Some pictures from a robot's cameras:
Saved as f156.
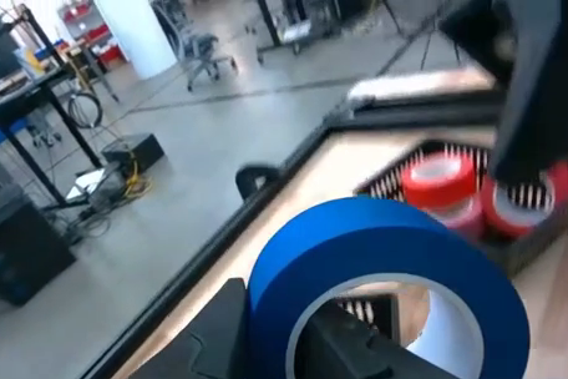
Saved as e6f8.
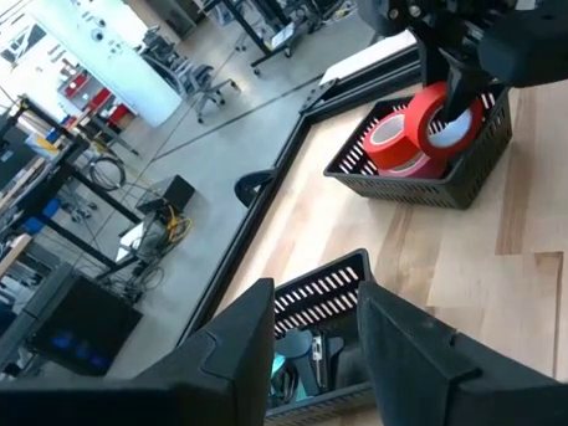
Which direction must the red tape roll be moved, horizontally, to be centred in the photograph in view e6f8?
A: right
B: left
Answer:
B
